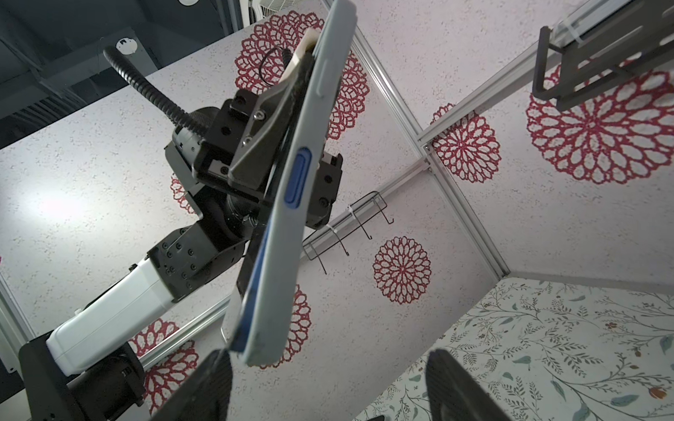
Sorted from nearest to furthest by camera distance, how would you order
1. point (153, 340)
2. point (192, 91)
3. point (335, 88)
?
1. point (335, 88)
2. point (153, 340)
3. point (192, 91)

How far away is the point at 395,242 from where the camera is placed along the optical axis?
80.8 cm

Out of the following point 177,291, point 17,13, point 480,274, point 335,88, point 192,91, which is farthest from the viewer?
point 17,13

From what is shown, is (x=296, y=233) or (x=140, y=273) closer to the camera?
(x=296, y=233)

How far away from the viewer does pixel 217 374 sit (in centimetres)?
8.4

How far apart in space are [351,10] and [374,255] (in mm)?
699

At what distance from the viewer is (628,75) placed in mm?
321

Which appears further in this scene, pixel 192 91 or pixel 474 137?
pixel 192 91

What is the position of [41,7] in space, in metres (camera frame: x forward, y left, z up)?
(2.141, 2.311, 1.487)

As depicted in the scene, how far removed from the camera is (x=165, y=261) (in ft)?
0.929

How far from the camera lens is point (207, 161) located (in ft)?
0.645

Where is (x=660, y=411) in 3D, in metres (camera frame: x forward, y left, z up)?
(0.349, -0.379, -0.220)

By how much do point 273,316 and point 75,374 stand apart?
402 mm

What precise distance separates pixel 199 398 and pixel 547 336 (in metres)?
0.645

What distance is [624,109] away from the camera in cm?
42.9

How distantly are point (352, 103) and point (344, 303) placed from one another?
527 mm

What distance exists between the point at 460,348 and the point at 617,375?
275 millimetres

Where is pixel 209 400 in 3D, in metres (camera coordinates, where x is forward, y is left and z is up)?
(0.078, 0.035, -0.048)

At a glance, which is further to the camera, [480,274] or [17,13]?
[17,13]

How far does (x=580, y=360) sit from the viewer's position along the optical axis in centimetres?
45.9

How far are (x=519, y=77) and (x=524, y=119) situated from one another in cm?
9.7

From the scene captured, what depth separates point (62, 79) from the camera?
7.020ft

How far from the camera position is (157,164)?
70.7 cm
